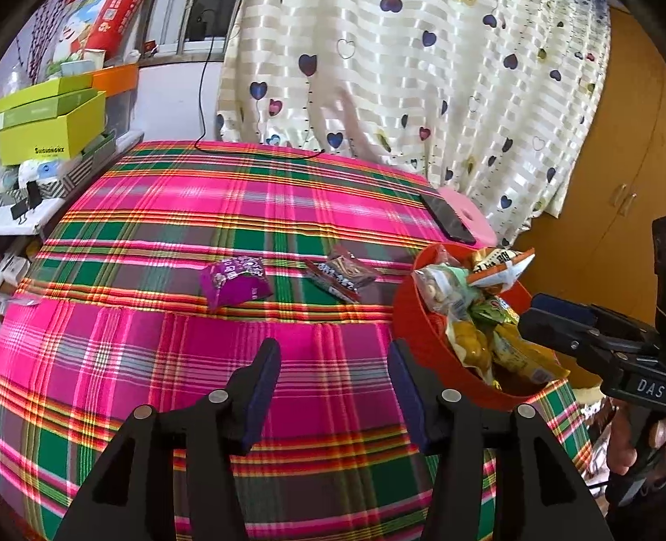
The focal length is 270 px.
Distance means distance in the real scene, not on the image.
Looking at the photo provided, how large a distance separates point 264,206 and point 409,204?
0.981 feet

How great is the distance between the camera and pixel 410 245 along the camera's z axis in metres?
0.398

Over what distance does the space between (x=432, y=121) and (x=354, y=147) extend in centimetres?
27.6

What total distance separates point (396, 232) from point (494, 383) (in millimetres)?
275

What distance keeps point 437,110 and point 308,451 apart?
33.57 inches

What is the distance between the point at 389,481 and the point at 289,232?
0.299 metres

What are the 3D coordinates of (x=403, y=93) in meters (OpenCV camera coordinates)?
(0.191, -0.484, 0.589)

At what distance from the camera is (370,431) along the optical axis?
18.3cm

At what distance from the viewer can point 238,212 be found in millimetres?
344

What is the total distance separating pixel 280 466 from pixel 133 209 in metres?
0.365

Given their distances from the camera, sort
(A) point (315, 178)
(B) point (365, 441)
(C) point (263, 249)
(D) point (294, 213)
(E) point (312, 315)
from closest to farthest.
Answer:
(B) point (365, 441)
(E) point (312, 315)
(C) point (263, 249)
(D) point (294, 213)
(A) point (315, 178)

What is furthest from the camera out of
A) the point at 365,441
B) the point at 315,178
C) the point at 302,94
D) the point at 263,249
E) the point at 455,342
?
the point at 302,94

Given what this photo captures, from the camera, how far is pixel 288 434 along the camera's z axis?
167 millimetres

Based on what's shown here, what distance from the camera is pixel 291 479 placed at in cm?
14.2

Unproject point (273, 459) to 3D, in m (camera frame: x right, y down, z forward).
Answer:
(-0.042, 0.134, 0.150)

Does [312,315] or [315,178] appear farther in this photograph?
[315,178]

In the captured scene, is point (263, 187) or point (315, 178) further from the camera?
point (315, 178)

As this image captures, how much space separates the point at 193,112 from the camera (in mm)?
571

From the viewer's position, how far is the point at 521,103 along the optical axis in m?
0.573

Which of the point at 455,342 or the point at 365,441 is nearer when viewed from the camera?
the point at 365,441

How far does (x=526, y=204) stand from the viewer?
0.796m

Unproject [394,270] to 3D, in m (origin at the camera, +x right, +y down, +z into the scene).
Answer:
(0.080, 0.000, 0.342)

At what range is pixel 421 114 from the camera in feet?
2.187
